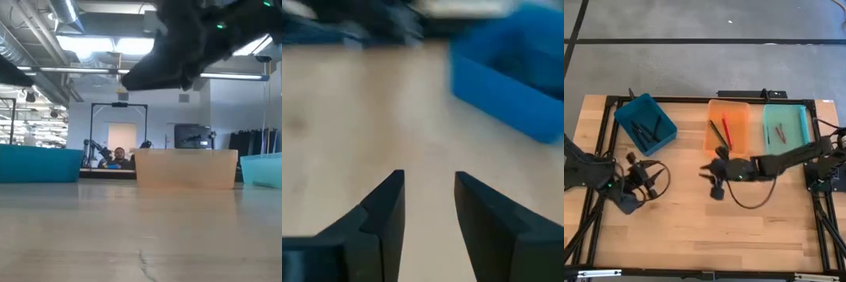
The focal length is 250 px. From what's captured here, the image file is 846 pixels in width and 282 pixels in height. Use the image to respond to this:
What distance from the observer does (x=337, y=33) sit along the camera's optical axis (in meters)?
0.426

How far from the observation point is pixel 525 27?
1.513ft

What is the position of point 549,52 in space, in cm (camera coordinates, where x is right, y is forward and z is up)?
(22.6, 46.5, 15.9)

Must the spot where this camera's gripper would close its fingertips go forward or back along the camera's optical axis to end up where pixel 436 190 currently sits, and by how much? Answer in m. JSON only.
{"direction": "forward", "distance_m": 0.158}

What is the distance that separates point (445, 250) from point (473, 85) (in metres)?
0.201

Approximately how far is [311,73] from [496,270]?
1.274ft

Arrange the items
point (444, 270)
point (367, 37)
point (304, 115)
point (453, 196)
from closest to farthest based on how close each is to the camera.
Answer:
point (444, 270)
point (453, 196)
point (304, 115)
point (367, 37)

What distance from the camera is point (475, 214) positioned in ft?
0.283

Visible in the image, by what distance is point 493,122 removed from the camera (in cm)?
34.6

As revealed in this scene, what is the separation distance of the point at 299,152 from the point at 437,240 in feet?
0.587

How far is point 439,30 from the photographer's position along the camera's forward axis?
0.471 meters

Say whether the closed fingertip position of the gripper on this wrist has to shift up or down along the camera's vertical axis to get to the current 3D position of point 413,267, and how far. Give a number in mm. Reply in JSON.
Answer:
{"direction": "down", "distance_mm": 89}

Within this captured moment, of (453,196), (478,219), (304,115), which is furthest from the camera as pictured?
(304,115)

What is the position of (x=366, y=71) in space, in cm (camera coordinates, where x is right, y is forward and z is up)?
(-9.0, 39.5, 10.9)

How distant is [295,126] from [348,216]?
280mm

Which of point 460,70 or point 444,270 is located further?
point 460,70

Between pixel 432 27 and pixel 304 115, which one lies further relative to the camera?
pixel 432 27

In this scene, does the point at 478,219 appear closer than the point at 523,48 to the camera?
Yes

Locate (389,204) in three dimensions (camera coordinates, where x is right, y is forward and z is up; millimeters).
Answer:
(-10, 73, -19)

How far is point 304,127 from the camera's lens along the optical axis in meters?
0.307

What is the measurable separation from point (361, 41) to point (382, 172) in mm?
271

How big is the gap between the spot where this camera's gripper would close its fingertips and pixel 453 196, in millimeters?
162

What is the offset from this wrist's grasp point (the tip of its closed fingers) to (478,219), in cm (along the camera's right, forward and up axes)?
(1.3, -2.5, -0.7)

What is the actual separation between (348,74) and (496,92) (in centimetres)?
22.1

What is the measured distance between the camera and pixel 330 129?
1.014ft

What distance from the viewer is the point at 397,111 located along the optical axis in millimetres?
342

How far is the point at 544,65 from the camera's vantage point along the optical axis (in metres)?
0.444
